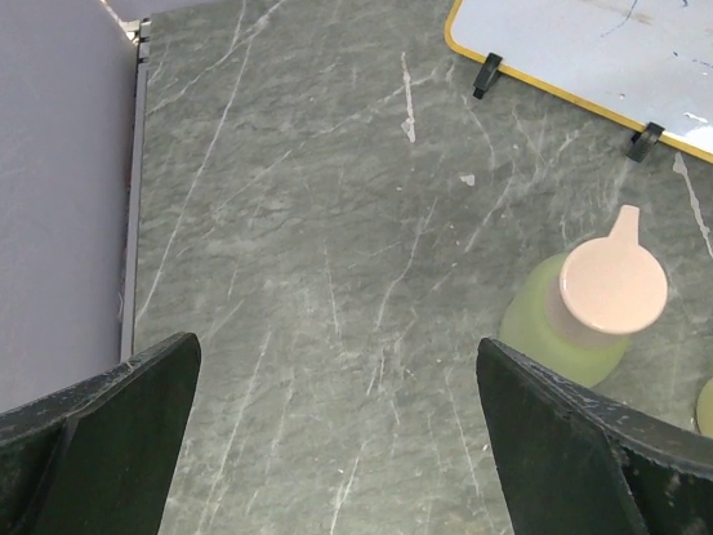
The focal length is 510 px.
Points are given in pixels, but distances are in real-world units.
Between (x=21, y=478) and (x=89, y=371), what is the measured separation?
434mm

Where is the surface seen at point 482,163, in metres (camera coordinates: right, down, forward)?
(0.115, -0.095, 0.468)

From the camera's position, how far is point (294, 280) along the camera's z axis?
1.496 ft

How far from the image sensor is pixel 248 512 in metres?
0.398

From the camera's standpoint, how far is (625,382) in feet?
1.292

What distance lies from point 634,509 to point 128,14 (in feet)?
2.251

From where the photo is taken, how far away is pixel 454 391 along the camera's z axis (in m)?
0.408

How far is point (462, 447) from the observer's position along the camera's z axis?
394 millimetres

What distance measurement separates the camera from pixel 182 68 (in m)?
0.551

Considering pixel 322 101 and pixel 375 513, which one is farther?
pixel 322 101

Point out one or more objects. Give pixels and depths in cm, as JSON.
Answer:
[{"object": "wood-framed whiteboard", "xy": [613, 48], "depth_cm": 42.9}, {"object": "pale-green bottle", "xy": [574, 319], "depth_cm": 24.3}]

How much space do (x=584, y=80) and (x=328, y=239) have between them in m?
0.261

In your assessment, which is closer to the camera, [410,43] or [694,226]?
[694,226]

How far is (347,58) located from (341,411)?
352 mm

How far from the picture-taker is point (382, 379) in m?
0.418

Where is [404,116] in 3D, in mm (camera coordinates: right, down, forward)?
(46, -146, 494)

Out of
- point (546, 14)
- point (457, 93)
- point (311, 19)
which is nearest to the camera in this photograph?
point (546, 14)

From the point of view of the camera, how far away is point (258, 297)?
455 millimetres
